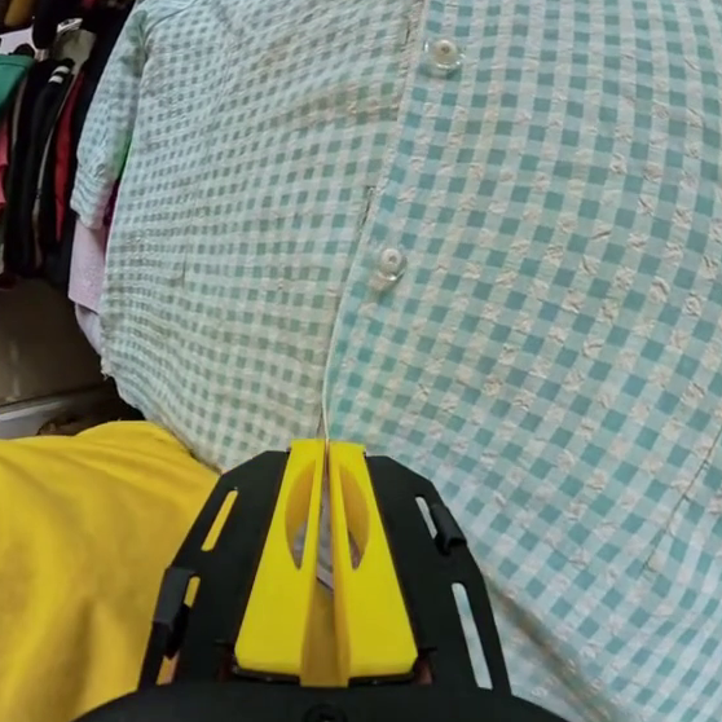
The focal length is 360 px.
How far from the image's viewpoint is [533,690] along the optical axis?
11.7 cm

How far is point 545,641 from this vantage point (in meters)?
0.118

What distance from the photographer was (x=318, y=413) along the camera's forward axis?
0.191 meters

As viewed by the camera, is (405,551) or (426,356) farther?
(426,356)

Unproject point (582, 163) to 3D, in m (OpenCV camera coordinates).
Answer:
(0.083, -0.077, 0.117)

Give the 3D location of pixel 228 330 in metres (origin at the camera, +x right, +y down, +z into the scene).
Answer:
(-0.086, -0.022, 0.231)

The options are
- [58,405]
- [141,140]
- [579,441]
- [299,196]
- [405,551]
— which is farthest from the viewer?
[58,405]

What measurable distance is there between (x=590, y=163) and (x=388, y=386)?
0.413 ft

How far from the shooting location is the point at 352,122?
17.1 centimetres

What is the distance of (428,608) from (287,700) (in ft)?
0.113

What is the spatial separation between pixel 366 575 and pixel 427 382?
99 mm

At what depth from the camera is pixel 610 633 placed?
102 mm

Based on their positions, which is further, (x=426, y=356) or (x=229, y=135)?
(x=229, y=135)

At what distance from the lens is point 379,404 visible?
169 mm

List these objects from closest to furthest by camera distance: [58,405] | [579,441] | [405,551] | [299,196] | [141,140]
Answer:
1. [405,551]
2. [579,441]
3. [299,196]
4. [141,140]
5. [58,405]

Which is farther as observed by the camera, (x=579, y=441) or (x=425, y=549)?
(x=579, y=441)

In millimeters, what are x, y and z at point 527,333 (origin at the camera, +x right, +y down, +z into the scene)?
(62, -12, 132)

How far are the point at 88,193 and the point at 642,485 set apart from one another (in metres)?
0.551

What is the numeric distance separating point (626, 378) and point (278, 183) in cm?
19.7

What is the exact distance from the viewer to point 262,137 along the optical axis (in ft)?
0.688

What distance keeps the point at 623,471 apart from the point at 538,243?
8.7cm

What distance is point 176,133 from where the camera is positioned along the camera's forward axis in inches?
10.76

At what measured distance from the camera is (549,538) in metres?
0.124
